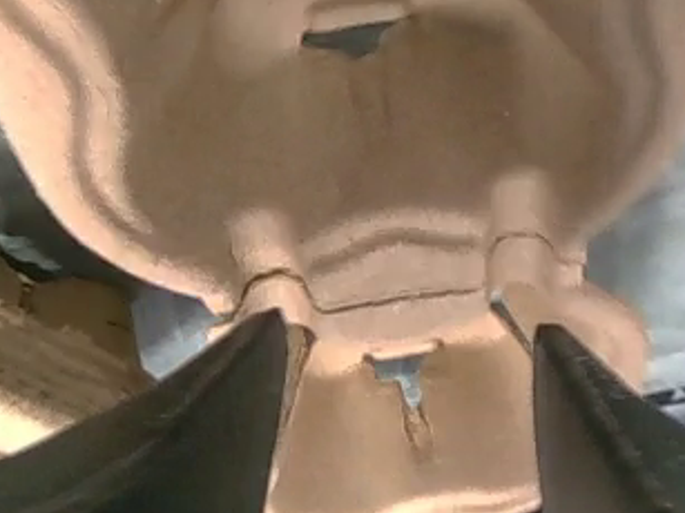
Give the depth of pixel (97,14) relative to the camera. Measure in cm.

Close to 12.4 centimeters.

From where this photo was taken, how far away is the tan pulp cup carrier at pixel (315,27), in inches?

It's roughly 6.7 inches from the lens.

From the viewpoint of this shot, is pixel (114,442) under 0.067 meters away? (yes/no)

No.

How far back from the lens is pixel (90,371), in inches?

Estimated at 7.1 inches.

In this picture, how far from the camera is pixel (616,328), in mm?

Approximately 173 millimeters.

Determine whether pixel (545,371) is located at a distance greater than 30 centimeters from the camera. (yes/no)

No.

